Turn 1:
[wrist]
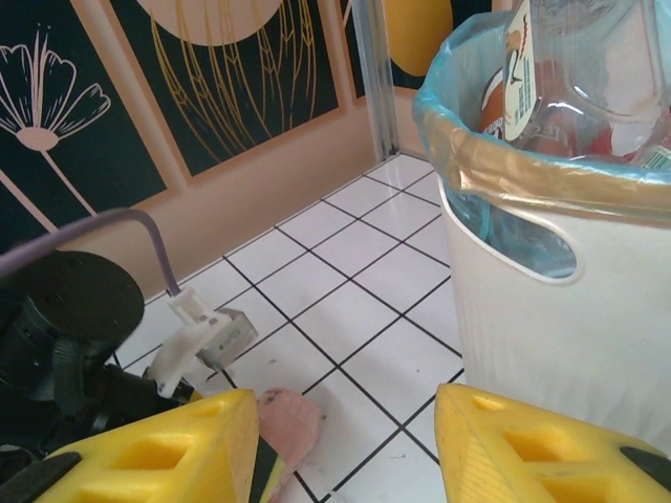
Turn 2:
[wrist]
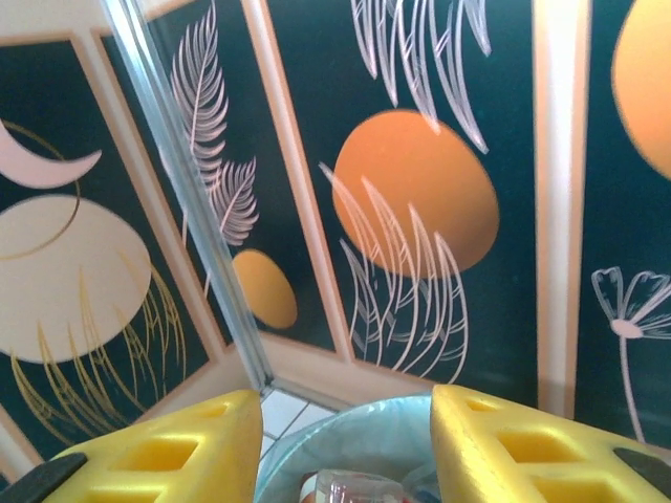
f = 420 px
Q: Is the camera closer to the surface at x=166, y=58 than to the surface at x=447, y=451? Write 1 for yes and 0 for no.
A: 0
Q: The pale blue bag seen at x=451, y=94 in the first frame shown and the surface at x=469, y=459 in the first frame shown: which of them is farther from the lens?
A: pale blue bag seen at x=451, y=94 in the first frame shown
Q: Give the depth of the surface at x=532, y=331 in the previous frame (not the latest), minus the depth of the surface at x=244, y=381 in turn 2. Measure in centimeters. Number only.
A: -73.1
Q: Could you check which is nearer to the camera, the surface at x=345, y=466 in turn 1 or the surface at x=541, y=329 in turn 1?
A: surface at x=541, y=329 in turn 1
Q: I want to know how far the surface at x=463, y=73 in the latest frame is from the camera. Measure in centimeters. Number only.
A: 41.9
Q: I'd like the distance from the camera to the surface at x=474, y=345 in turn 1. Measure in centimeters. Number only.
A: 27.4
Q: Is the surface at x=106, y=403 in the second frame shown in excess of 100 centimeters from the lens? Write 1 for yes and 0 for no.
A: 0
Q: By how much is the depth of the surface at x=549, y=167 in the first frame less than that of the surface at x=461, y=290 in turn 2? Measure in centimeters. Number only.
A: 40.8
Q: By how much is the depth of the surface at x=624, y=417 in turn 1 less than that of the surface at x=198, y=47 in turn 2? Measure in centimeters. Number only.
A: 40.1
